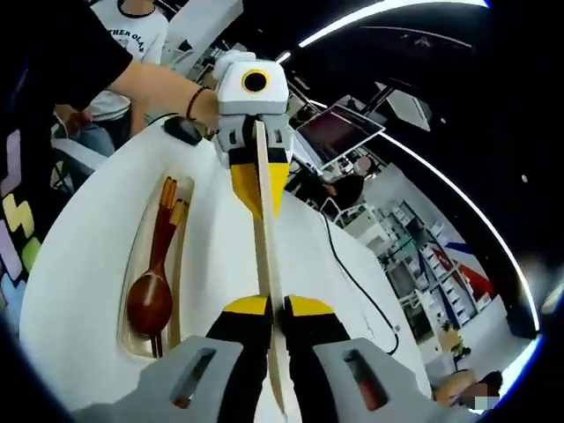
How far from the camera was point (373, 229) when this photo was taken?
300.9 centimetres

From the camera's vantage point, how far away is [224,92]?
0.519 ft

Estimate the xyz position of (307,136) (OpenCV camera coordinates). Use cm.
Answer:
(10.6, -29.4, 67.1)

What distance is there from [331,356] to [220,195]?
1.031 feet

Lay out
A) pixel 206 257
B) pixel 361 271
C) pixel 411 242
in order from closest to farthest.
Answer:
1. pixel 206 257
2. pixel 361 271
3. pixel 411 242

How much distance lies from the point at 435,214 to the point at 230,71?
18.034ft

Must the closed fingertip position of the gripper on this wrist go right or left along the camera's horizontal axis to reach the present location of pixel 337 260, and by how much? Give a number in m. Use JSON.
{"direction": "right", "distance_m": 0.155}

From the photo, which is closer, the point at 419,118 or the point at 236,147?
the point at 236,147

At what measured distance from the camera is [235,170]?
15.3cm

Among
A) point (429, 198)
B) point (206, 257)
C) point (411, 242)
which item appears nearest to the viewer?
point (206, 257)

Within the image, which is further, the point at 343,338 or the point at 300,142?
the point at 300,142

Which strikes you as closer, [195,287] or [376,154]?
[195,287]

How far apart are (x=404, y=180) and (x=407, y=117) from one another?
8.790ft

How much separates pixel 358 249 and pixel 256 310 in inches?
31.16

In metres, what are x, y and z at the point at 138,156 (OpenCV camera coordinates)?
(-0.224, -0.089, 0.224)

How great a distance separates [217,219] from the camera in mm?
276

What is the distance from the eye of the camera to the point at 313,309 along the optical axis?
87mm

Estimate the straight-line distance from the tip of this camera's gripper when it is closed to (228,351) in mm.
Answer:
82

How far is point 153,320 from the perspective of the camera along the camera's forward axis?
102 millimetres

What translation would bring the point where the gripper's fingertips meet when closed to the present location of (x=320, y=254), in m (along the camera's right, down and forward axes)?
(0.092, 0.052, 0.330)

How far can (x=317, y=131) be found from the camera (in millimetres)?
649

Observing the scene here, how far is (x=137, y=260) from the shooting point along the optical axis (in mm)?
142

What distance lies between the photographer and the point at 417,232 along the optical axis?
2.95m

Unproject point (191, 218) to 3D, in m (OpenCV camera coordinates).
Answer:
(-0.122, 0.008, 0.238)

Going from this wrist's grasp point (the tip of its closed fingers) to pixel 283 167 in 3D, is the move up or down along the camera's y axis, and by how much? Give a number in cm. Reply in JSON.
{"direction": "up", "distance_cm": 9.4}

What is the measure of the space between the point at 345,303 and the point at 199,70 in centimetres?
525.4

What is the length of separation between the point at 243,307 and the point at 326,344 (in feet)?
0.16
